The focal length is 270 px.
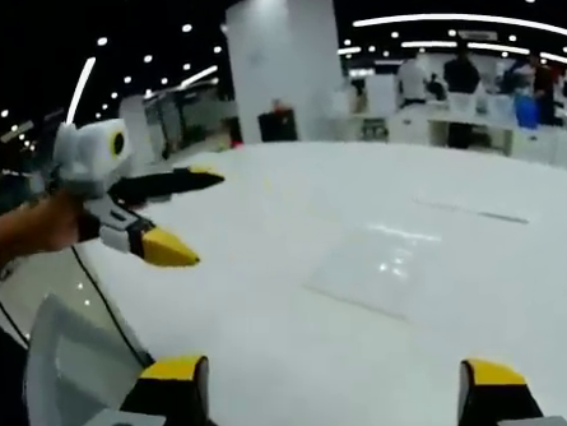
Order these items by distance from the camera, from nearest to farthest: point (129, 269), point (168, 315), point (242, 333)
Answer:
1. point (242, 333)
2. point (168, 315)
3. point (129, 269)

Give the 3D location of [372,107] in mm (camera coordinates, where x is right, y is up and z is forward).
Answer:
(819, 1027, 2357)

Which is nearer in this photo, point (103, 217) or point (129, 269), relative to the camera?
point (103, 217)

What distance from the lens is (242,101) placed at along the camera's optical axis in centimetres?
288.6

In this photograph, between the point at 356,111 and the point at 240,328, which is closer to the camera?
the point at 240,328

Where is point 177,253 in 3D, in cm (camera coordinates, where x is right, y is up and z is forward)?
(-8.6, -3.1, 20.5)

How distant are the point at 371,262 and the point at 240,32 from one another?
3075 millimetres

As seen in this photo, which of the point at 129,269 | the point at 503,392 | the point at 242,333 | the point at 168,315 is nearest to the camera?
the point at 503,392

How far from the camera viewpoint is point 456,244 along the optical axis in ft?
1.301

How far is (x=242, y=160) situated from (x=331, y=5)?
281.8 centimetres

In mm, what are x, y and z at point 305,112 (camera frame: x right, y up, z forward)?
(200, 1056, 2710)

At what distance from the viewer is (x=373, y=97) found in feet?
7.565

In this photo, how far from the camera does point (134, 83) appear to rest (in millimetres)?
3681

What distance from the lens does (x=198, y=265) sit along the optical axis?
48.8cm

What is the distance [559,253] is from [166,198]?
64.3cm

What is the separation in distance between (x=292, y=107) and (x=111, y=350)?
2.627 m

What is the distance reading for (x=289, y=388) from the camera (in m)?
0.239

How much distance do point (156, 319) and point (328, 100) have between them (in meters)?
3.019

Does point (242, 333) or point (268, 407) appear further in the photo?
point (242, 333)

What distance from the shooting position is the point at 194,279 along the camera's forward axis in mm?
451

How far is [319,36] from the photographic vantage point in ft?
8.547

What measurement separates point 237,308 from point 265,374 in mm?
124

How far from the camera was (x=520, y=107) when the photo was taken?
1.505m
